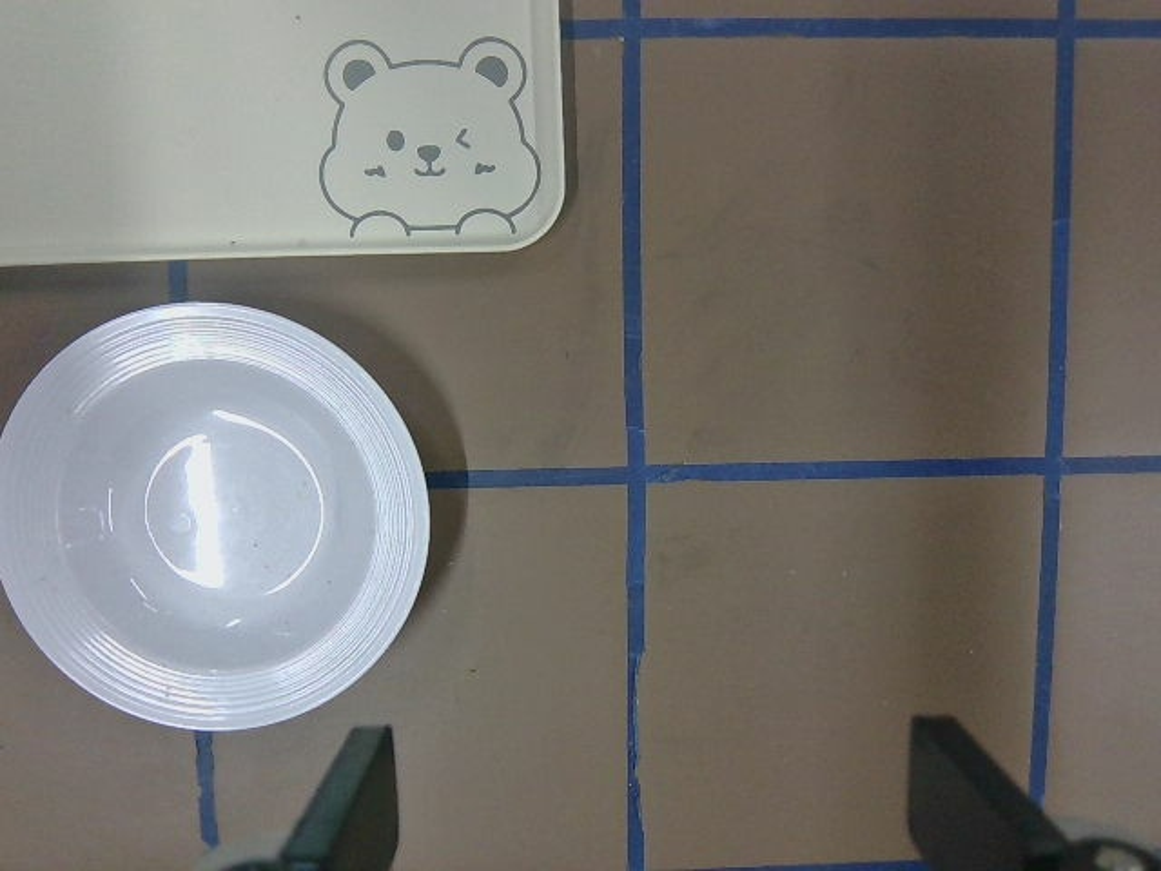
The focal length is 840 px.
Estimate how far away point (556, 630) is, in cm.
47.3
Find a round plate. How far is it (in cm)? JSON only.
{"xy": [214, 490], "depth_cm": 45.2}
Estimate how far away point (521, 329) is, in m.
0.455
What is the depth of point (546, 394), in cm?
46.0
